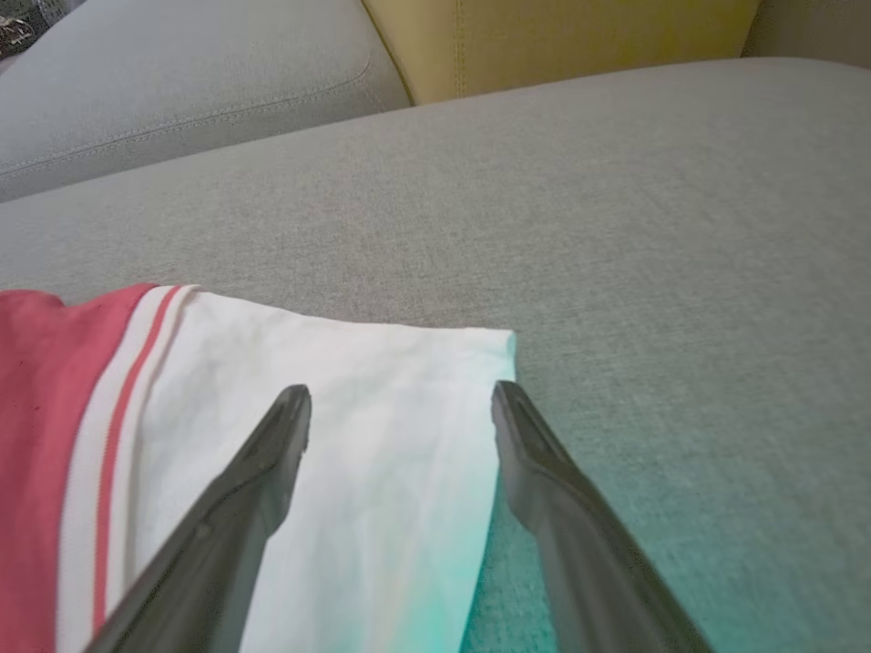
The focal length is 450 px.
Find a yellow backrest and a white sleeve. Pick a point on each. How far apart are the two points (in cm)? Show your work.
Yellow backrest: at (559, 38), depth ≈ 36.8 cm
White sleeve: at (358, 506), depth ≈ 11.2 cm
Offset across the image ≈ 34.0 cm
Depth offset = 36.8 - 11.2 = 25.6 cm
Total distance = √(offset across the image² + depth offset²) = √(34.0² + 25.6²) = 42.6 cm
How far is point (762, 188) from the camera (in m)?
0.177
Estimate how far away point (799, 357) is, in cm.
12.7
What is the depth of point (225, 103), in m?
0.424
